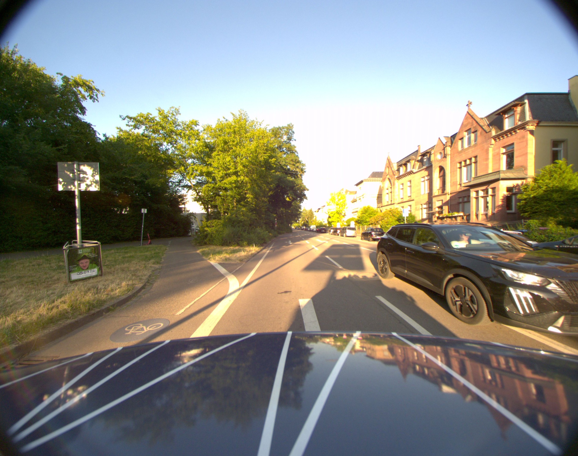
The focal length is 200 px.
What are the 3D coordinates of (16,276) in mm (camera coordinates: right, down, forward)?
(-8799, 1478, 6531)

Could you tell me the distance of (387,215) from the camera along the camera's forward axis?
3233 cm

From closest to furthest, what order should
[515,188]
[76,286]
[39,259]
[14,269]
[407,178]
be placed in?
[76,286] < [14,269] < [39,259] < [515,188] < [407,178]

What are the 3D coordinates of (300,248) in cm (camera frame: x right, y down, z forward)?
(79, 139, 1552)

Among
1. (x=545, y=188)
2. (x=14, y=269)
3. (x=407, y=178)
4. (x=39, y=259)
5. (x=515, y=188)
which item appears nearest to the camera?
(x=14, y=269)

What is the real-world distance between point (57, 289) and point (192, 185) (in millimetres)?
14536

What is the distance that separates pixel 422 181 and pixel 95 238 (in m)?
39.5

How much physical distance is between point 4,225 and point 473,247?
2126cm

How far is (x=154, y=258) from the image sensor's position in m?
9.92

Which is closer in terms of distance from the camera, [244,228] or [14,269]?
[14,269]

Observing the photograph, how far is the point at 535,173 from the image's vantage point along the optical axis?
56.7 ft

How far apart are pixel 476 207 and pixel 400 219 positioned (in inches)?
430

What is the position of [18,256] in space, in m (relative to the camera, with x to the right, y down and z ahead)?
(-14.83, 1.45, 11.10)

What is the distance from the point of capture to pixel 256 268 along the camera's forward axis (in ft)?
27.3

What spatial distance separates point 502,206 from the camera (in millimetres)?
17389

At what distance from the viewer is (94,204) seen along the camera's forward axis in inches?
683

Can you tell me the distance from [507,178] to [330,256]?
1799 centimetres

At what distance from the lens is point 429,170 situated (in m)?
29.2

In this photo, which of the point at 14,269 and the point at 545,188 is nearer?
the point at 14,269

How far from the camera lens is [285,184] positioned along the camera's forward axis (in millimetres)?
30366

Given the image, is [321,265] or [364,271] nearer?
[364,271]

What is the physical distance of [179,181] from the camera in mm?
18974

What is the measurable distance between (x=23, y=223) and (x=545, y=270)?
21555 millimetres
